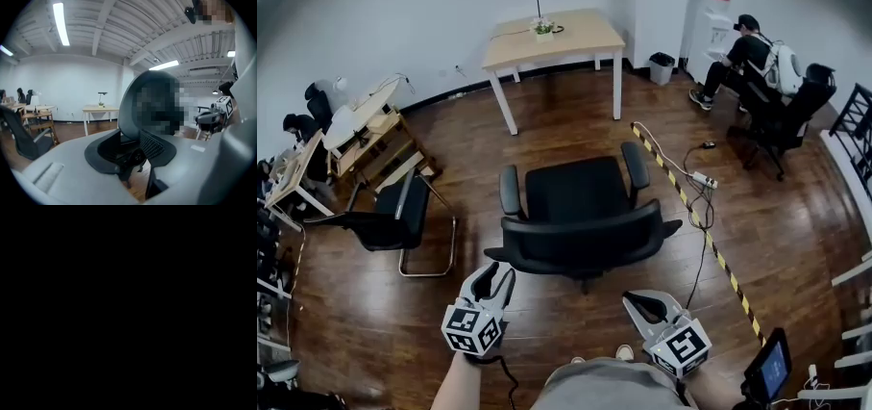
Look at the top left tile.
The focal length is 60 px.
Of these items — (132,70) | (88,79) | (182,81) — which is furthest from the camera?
(182,81)

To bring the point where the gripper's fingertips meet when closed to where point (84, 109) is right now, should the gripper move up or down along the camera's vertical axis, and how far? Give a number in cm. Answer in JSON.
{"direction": "down", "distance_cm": 15.0}

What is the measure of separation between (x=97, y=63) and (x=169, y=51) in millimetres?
2806

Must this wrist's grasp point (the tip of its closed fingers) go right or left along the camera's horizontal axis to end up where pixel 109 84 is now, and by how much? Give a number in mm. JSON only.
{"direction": "left", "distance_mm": 857}

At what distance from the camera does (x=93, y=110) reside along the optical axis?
127.5 centimetres

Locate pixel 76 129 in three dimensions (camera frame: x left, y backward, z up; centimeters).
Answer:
(160.3, -137.2, -88.6)

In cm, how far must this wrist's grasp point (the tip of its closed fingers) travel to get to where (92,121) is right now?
254.7

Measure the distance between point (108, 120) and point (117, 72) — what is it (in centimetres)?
210.5

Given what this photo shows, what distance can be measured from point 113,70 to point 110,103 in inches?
56.14

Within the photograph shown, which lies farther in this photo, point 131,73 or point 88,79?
point 131,73

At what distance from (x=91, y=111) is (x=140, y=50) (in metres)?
2.54

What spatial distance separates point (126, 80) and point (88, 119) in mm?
2198

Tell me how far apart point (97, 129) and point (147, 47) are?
121.63 inches

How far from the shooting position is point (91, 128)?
5.460 feet

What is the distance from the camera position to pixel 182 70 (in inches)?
104.38

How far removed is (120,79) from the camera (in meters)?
2.62

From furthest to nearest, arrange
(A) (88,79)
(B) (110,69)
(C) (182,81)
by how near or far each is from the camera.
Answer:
(C) (182,81) → (B) (110,69) → (A) (88,79)

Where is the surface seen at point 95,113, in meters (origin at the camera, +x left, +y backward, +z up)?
(1.297, -2.118, -0.492)

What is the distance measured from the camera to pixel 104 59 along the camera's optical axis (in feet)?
6.76

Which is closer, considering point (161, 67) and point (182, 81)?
point (161, 67)

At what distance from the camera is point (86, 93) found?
1934 mm

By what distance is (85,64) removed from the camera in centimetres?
179.2

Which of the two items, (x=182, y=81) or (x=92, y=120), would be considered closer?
(x=92, y=120)

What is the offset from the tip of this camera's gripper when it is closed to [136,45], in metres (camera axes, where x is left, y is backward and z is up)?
(-0.181, -1.232, 1.635)

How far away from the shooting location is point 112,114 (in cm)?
251.1

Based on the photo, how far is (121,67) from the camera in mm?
2584

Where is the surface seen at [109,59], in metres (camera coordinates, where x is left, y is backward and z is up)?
(0.845, -2.174, 1.737)
